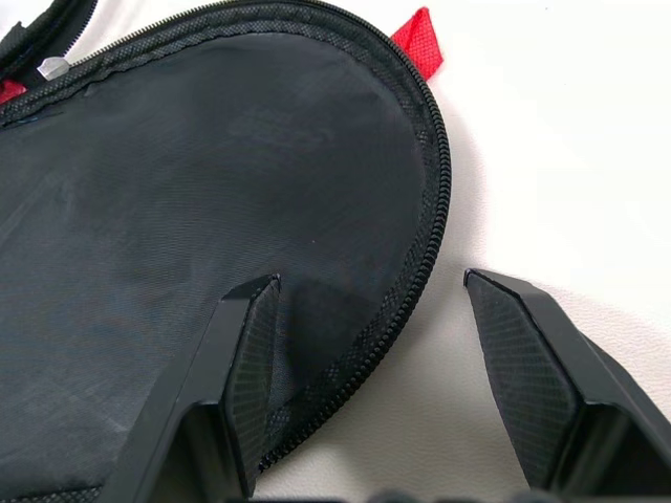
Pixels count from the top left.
Prompt: If I'm looking through this camera, how far away is pixel [192, 199] (inches)? Just the number.
Response: 5.1

Prompt: What's the z-distance of pixel [414, 437] from the camera (inches)? Just the number.
Response: 3.7

Prompt: Between pixel [317, 192] and pixel [190, 109], which is further from where the shot was taken?
Response: pixel [190, 109]

Prompt: Is pixel [411, 147] nearer the camera than pixel [296, 417], or is it the reverse?
Response: pixel [296, 417]

Prompt: is pixel [372, 79] closer than 3 inches to the camera
Answer yes or no.
Response: no

